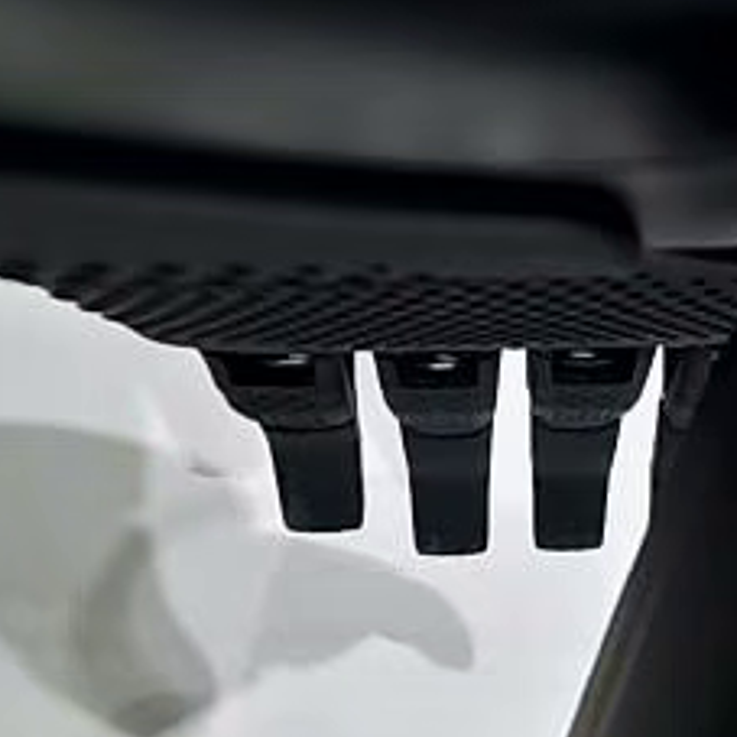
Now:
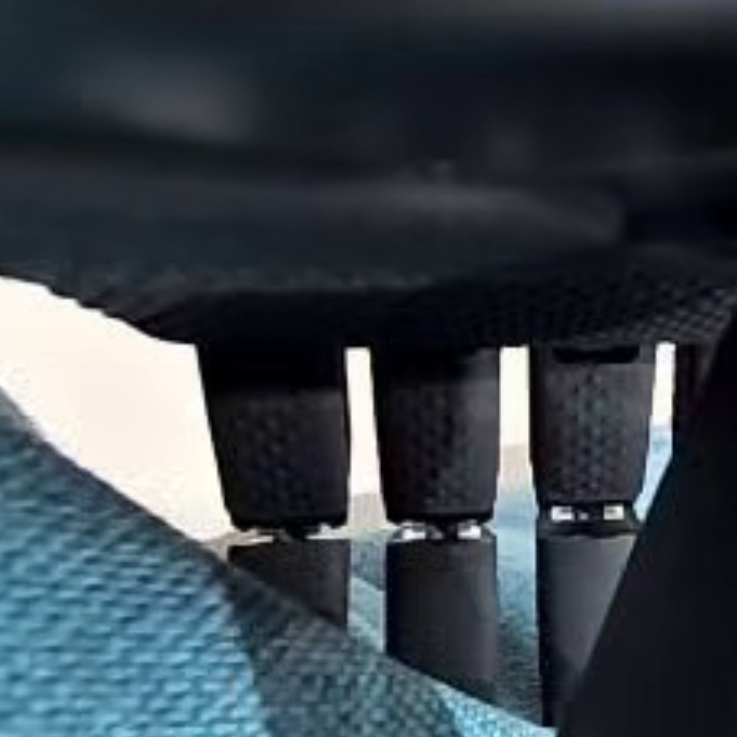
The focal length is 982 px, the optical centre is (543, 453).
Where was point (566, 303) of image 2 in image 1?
on the gripper
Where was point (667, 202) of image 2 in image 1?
on the gripper
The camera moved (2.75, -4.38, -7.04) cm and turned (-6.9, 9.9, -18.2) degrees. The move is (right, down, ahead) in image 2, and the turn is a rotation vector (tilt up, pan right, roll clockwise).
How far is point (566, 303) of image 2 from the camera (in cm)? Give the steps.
In image 1: it moves with the camera, so can't triangulate
Estimated depth ≈ 8.9 cm
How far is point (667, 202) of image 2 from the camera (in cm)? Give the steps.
In image 1: it moves with the camera, so can't triangulate
Estimated depth ≈ 6.7 cm
